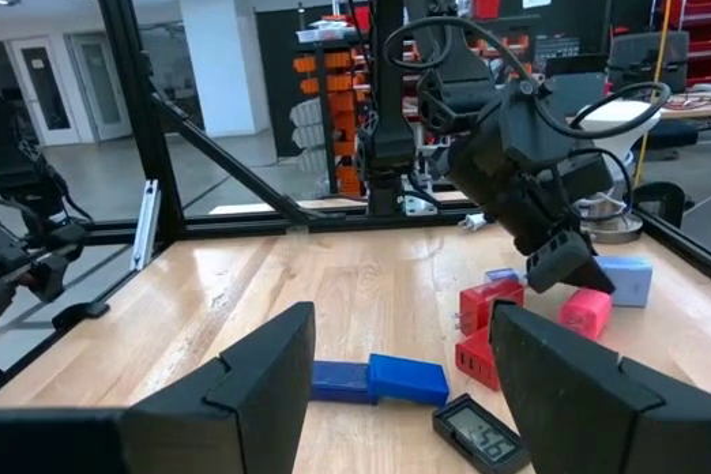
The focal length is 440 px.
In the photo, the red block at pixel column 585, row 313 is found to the right of the gripper.
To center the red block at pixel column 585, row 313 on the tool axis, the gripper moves 19.1 cm right and 13.9 cm down.
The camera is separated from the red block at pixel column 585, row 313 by 39.0 cm.
